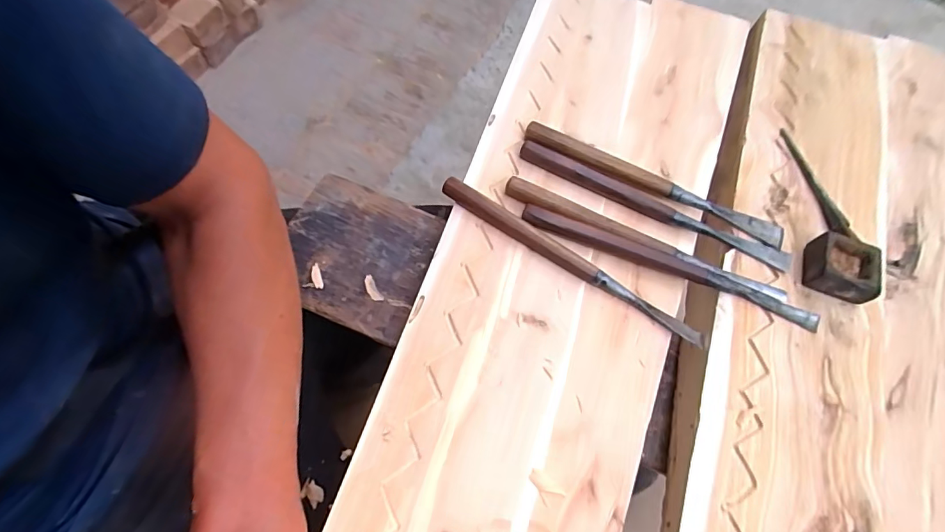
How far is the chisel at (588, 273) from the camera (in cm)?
39.6
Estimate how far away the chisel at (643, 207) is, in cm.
42.0
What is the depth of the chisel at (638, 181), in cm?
44.0
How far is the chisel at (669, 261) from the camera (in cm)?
39.8
